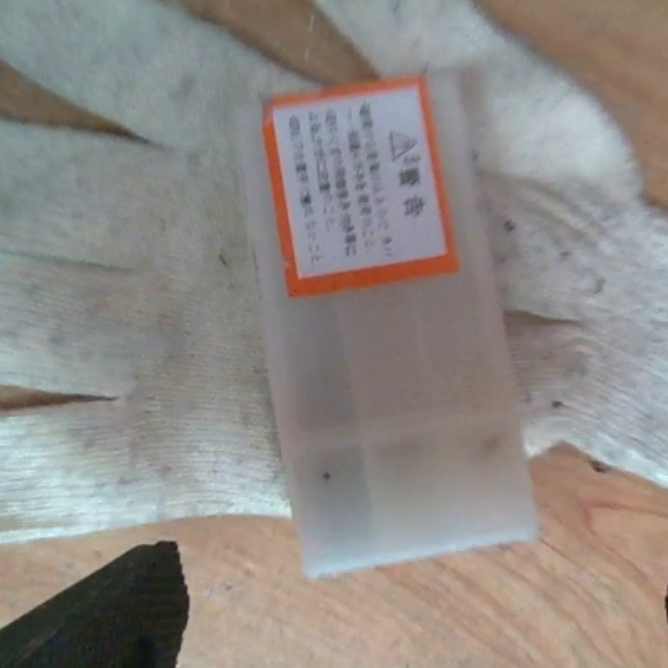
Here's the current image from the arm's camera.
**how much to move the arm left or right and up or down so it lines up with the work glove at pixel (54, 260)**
Move 77 millimeters to the left and 29 millimeters up.

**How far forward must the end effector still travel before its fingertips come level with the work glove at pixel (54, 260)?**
Roughly 56 millimeters ahead of the tips.

